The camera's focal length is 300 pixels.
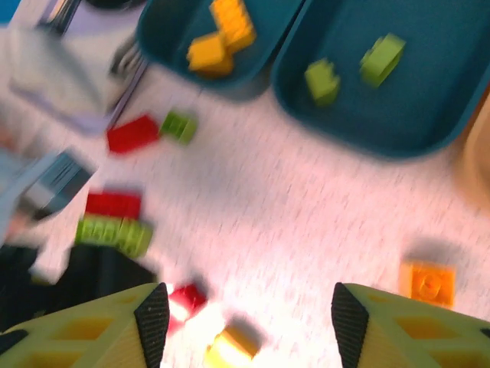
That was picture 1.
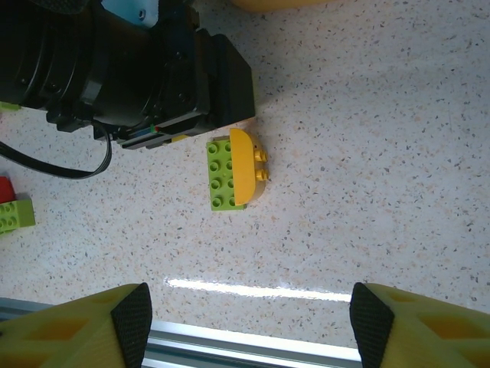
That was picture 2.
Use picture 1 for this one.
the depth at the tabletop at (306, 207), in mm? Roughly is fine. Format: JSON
{"answer_mm": 311}
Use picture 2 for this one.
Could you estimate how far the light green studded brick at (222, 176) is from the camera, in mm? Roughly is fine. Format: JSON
{"answer_mm": 271}
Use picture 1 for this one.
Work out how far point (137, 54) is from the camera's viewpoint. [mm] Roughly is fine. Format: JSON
{"answer_mm": 376}
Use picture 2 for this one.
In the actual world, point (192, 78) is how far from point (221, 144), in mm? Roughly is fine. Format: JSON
{"answer_mm": 115}
